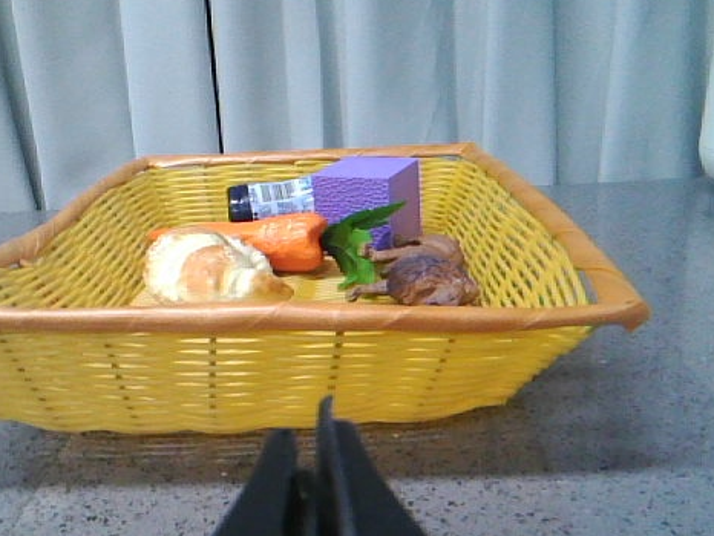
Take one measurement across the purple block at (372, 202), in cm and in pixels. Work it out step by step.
Real span ≈ 7.7 cm
Opposite edges: (314, 202), (419, 202)
Span in pixels = 419 − 314 = 105 px
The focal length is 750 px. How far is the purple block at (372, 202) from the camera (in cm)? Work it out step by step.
Distance from the camera = focal length × real span ÷ span in pixels = 750 × 7.7 ÷ 105 = 55.0 cm
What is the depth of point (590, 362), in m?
0.389
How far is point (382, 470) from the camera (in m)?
0.305
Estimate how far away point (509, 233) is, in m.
0.424
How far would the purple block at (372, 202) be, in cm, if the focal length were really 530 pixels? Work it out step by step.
Distance from the camera = focal length × real span ÷ span in pixels = 530 × 7.7 ÷ 105 = 38.9 cm
